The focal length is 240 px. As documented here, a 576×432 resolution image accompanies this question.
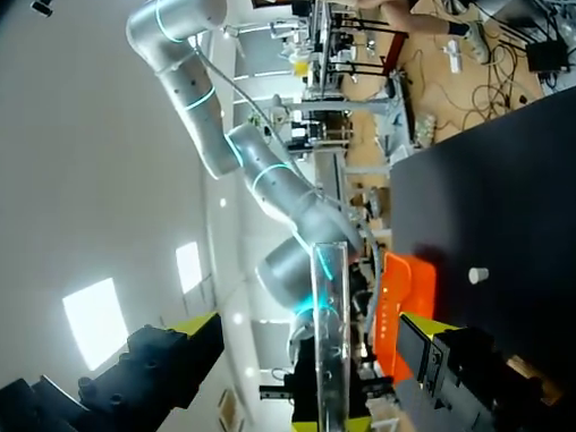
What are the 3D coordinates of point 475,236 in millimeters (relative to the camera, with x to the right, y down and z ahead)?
(280, 27, 281)

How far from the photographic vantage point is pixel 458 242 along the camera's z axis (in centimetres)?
32.8

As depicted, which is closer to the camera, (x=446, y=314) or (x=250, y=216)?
(x=446, y=314)

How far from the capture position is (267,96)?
524.0 centimetres

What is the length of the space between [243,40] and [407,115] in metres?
5.098

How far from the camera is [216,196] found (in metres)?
4.210

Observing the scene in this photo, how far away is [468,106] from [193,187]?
349.0cm

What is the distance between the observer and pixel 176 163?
2943mm

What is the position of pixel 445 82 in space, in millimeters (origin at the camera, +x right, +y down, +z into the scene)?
(1036, -938, 1196)

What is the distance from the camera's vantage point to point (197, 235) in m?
3.508

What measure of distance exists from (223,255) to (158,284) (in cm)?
208.0

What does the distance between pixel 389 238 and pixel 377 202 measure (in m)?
0.746

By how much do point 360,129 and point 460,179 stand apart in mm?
3757

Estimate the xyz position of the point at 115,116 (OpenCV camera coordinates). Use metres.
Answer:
(-1.631, -0.945, 1.681)

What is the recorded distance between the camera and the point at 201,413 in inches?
91.74

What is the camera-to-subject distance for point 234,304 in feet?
14.789

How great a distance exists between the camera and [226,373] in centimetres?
356.7

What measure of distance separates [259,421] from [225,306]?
293.6cm

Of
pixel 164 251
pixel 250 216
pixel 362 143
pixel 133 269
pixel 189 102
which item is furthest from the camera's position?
pixel 250 216

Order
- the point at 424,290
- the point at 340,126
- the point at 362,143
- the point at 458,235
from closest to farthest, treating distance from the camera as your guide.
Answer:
1. the point at 458,235
2. the point at 424,290
3. the point at 362,143
4. the point at 340,126

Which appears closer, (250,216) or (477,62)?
(477,62)

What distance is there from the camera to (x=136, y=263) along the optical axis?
6.524 feet
